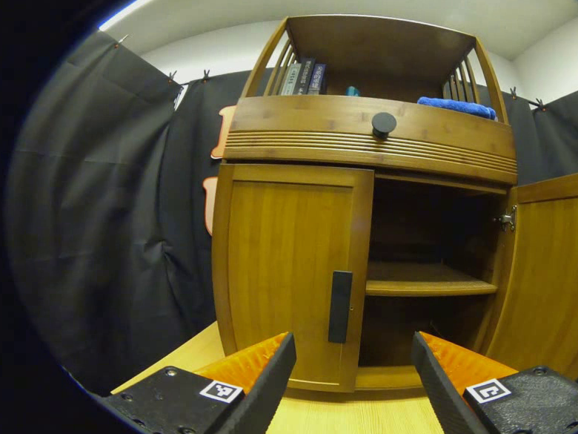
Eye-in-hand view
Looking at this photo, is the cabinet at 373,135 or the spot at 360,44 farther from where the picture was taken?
The spot at 360,44 is farther.
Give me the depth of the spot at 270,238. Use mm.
The spot at 270,238 sits about 407 mm away.
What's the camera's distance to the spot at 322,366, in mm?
Around 392 mm.
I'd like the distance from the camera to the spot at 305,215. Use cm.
39.5 cm.
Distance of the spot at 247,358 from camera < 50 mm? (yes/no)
no
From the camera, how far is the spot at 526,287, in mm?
219 mm.
